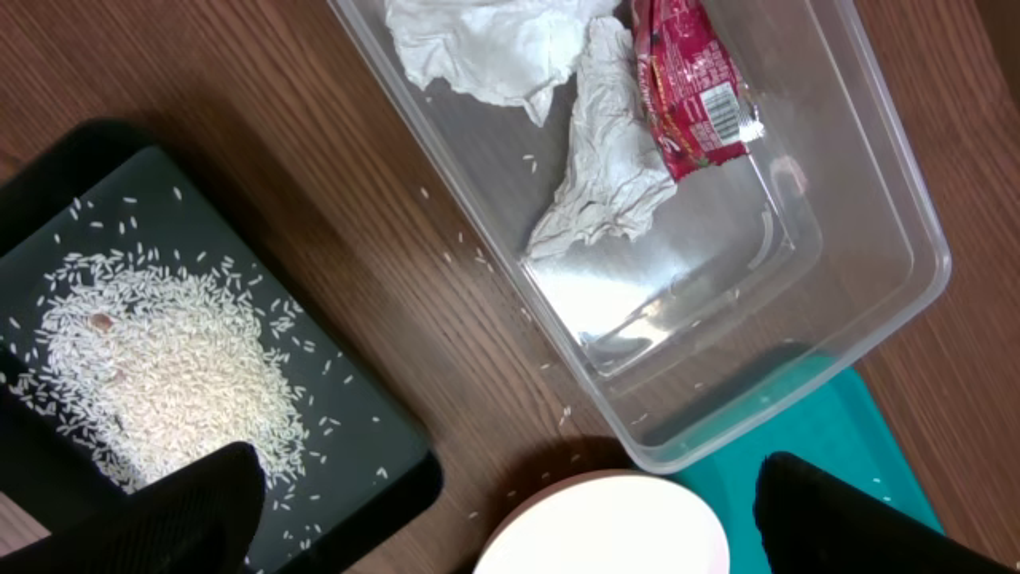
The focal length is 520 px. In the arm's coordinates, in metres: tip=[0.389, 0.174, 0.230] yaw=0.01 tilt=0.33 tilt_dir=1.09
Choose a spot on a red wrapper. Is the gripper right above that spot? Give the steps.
Red wrapper: pixel (689, 77)
Where the gripper would land: (451, 279)
Gap right in the image ≈ 0.128 m
Gap up in the image ≈ 0.117 m
Image right, in the arm's axes = (cos(yaw), sin(yaw)) = (cos(0.01), sin(0.01)) = (1.000, 0.010)
Image up, in the arm's axes = (-sin(yaw), cos(yaw)) = (-0.010, 1.000)
Move = gap right × image right + gap up × image up = 0.128 × (1.000, 0.010) + 0.117 × (-0.010, 1.000) = (0.127, 0.118) m
Goal = tip + move = (0.389, 0.174) + (0.127, 0.118) = (0.516, 0.292) m
Length of the move = √(0.127² + 0.118²) = 0.173 m
Lined up (within 0.02 m)? 0.173 ≥ 0.02, so no
